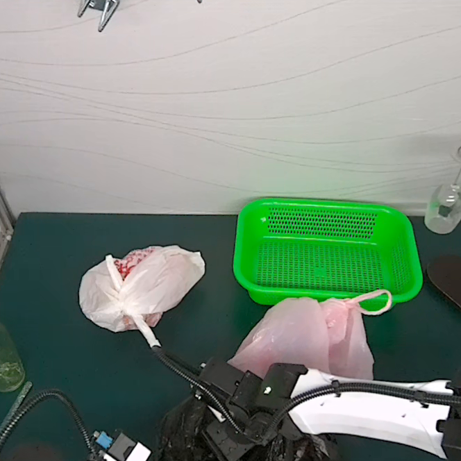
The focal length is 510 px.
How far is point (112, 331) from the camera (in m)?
0.973
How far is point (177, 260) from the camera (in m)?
1.061
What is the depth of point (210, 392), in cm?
65.8
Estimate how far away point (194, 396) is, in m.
0.671
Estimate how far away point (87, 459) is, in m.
0.579
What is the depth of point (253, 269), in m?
1.135
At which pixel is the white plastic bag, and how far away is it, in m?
(129, 291), 0.951 m
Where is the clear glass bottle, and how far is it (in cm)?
(447, 207), 98.3 cm
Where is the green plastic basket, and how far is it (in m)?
(285, 248), 1.181 m
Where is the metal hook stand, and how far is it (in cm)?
(452, 280), 109.7 cm
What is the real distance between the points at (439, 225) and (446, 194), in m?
0.066
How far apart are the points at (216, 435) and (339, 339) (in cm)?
30.3
